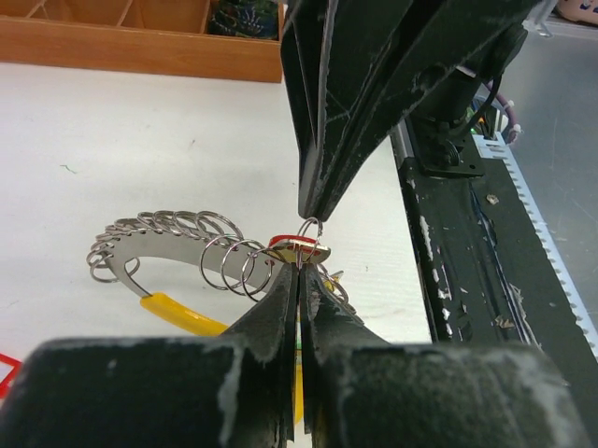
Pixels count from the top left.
Operator: Estimate, in the real 3D scene, the distance from the spot at x=145, y=96 to the spot at x=162, y=261.
Robot: roughly 20.6 centimeters
Operator: Is the camera closer to the spot at x=162, y=261 than to the spot at x=199, y=38? (yes/no)
Robot: yes
Operator: Depth-wise, which is further back, the spot at x=412, y=63 or the spot at x=163, y=203?
Robot: the spot at x=163, y=203
Operator: The spot at x=145, y=96 is how far from the camera?
Robot: roughly 38.5 centimeters
